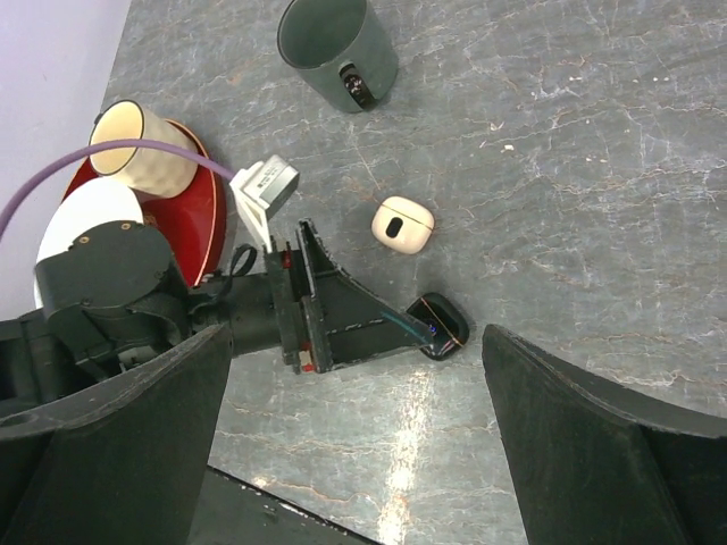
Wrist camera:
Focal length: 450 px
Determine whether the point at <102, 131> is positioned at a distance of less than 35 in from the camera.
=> Yep
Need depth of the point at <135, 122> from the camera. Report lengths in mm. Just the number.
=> 477
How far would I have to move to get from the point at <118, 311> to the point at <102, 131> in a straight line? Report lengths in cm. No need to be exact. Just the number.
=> 36
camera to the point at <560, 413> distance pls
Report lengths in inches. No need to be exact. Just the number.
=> 4
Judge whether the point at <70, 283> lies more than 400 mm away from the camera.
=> Nope
